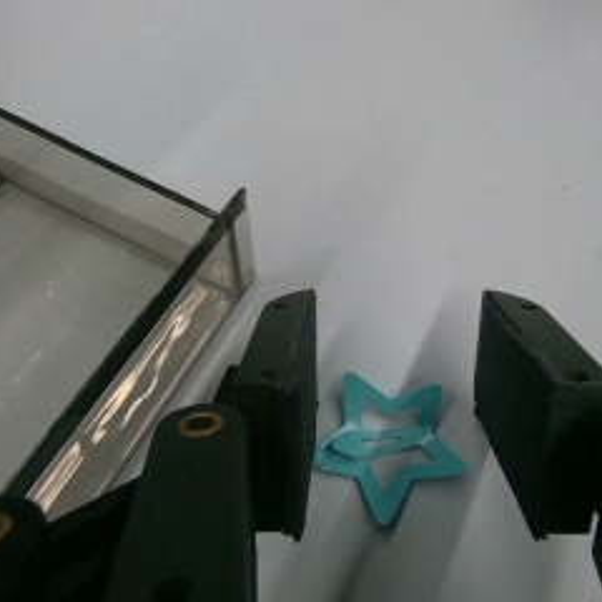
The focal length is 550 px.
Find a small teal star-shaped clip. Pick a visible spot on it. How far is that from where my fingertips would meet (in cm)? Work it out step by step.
Where the fingertips would meet: at (400, 332), depth ≈ 11.2 cm
Small teal star-shaped clip: at (349, 445), depth ≈ 10.3 cm
Ahead = object depth - fingertip depth = 10.3 - 11.2 = -0.9 cm
Right of the fingertips ≈ -1.0 cm
Down from the fingertips ≈ 2.1 cm
Total distance = sqrt(ahead^2 + right^2 + down^2) = sqrt((-0.9)^2 + (-1.0)^2 + 2.1^2) = 2.5 cm
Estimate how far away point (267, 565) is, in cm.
9.3
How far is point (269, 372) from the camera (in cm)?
7.2
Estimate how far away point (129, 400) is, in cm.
9.0
